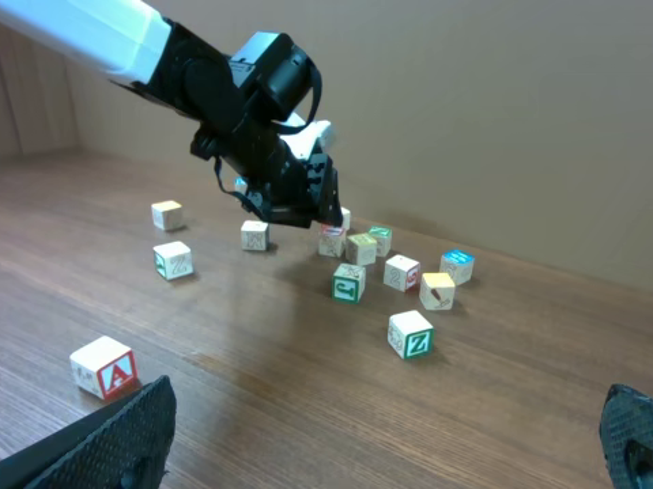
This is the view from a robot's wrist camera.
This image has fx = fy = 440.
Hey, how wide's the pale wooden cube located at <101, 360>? 46mm
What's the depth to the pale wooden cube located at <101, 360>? 319mm
